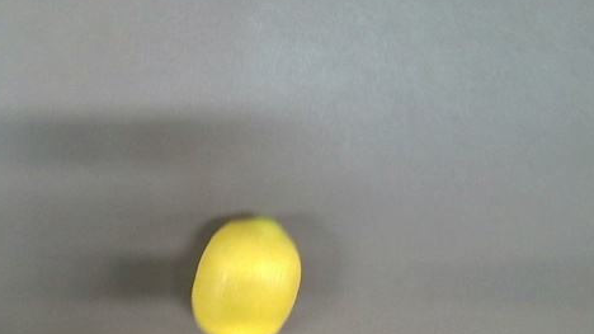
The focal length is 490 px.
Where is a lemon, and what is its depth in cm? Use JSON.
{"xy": [249, 269], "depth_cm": 27.4}
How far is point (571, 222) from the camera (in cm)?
30.5
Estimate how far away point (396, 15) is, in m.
0.28
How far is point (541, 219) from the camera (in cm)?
30.5
